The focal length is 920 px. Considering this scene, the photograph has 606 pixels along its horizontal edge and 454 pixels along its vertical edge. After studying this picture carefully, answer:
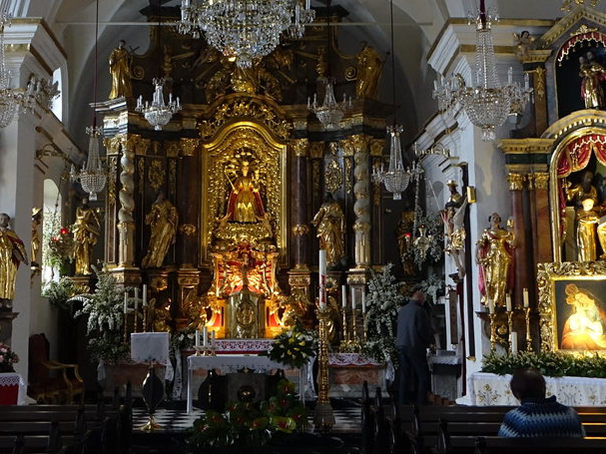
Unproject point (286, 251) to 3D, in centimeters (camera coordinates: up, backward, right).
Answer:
(-48, -1819, -34)

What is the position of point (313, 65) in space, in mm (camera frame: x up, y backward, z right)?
(3411, -19297, 227)

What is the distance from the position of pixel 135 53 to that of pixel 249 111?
301 centimetres

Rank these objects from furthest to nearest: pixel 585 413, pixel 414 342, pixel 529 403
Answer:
pixel 414 342, pixel 585 413, pixel 529 403

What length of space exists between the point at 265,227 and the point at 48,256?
425cm

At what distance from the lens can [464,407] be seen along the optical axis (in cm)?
845

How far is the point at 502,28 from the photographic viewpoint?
12596mm

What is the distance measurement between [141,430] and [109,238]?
6669mm

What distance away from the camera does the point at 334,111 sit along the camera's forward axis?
624 inches

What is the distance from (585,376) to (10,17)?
8.56 meters

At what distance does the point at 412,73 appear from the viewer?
19572 millimetres

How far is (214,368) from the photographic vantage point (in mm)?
12752

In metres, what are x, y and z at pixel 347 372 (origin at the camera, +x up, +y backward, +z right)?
(-2.48, -16.03, 0.75)

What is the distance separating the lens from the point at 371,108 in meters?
18.3

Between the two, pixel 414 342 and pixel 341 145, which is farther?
pixel 341 145

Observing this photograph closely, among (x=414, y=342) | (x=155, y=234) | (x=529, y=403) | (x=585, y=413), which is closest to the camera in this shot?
(x=529, y=403)

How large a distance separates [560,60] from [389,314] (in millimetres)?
6058

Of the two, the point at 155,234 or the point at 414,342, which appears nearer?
the point at 414,342

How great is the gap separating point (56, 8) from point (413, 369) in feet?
25.7

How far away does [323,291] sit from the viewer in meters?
12.2

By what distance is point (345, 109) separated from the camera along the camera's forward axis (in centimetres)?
1822

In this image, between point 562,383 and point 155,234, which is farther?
point 155,234

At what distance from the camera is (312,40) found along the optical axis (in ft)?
63.4
